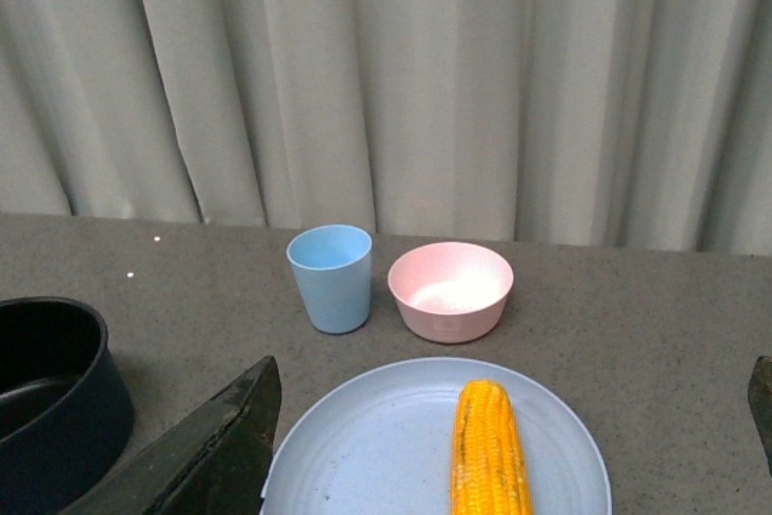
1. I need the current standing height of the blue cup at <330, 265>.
3.3 inches.
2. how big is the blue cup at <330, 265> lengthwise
4.0 inches.
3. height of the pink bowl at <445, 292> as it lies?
1.8 inches.
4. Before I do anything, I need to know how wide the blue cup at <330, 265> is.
2.6 inches.
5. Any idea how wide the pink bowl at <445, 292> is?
4.5 inches.
